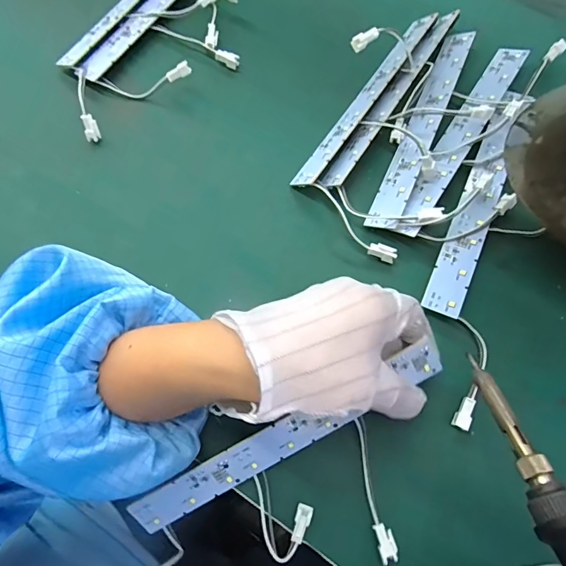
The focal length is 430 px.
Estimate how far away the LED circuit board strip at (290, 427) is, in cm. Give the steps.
Edge pixels: (138, 521), (438, 351)
Physical span: about 20.0 cm
Span in pixels = sqrt((438 - 138)^2 + (521 - 351)^2) = 345 px
Distance from the camera = focal length * physical span / span in pixels = 430 * 20.0 / 345 = 24.9 cm
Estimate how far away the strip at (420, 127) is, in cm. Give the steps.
Edge pixels: (465, 32), (378, 228)
Physical span: about 16.3 cm
Span in pixels = sqrt((465 - 378)^2 + (228 - 32)^2) = 214 px
Distance from the camera = focal length * physical span / span in pixels = 430 * 16.3 / 214 = 32.8 cm
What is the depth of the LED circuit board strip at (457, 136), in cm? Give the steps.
Edge pixels: (514, 49), (400, 233)
Physical span: about 16.2 cm
Span in pixels = sqrt((514 - 400)^2 + (233 - 49)^2) = 216 px
Distance from the camera = focal length * physical span / span in pixels = 430 * 16.2 / 216 = 32.2 cm
